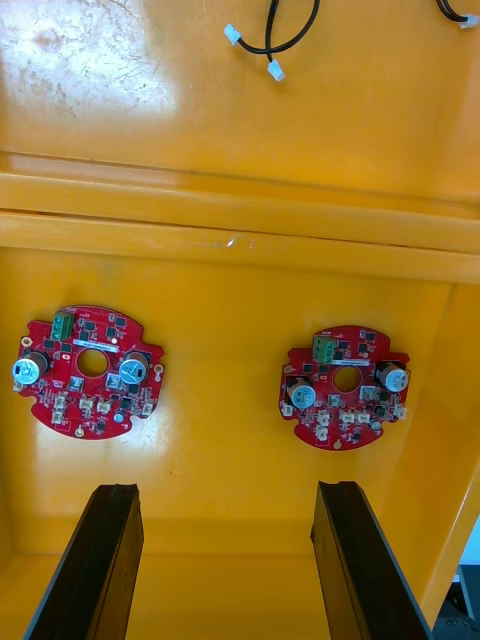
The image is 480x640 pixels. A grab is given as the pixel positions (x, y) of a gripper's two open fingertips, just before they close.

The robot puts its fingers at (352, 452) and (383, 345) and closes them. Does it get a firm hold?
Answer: Yes

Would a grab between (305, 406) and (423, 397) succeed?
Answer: No

